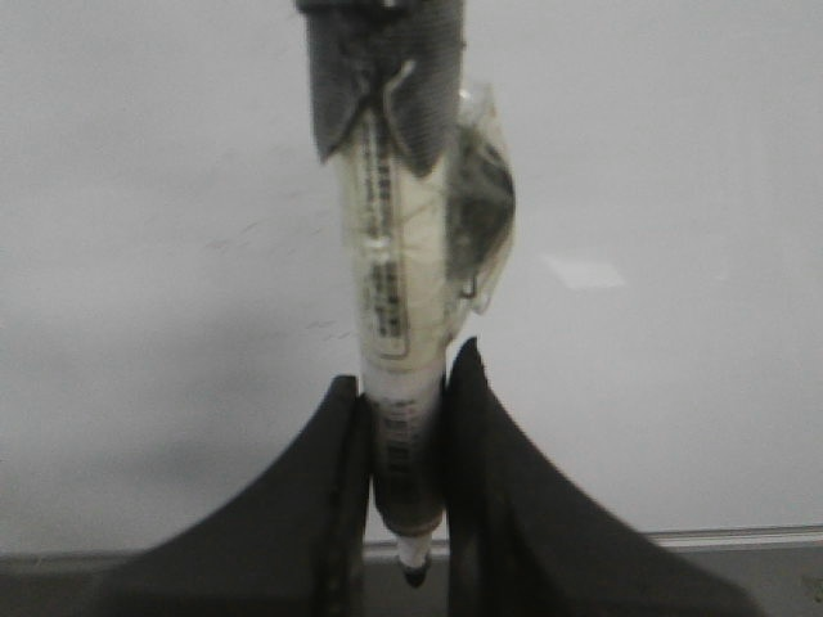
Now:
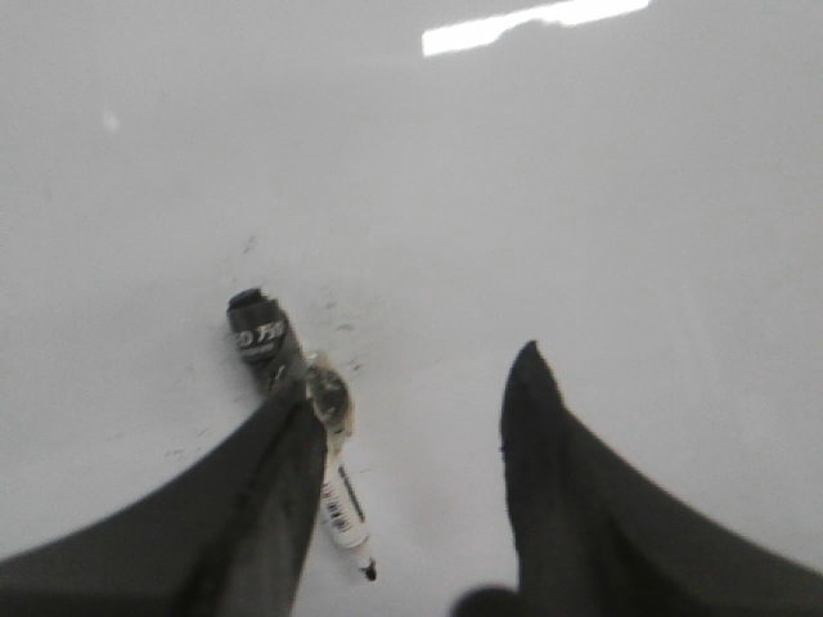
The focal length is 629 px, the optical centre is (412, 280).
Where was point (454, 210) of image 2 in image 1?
out of view
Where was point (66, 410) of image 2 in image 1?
[62, 200]
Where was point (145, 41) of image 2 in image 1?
out of view
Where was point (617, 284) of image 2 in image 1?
[761, 99]
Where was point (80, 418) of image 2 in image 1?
[80, 210]
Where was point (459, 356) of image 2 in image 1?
[542, 176]
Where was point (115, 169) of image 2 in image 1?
out of view
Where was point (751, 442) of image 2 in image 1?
out of view
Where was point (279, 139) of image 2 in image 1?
out of view
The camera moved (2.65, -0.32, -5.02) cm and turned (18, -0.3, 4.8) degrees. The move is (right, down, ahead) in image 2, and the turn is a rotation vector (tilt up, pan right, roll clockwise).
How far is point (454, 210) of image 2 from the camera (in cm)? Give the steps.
Same point in image 1: out of view, so can't triangulate
Depth ≈ 25.9 cm
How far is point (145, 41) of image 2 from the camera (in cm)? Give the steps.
Same point in image 1: out of view, so can't triangulate
Depth ≈ 23.7 cm
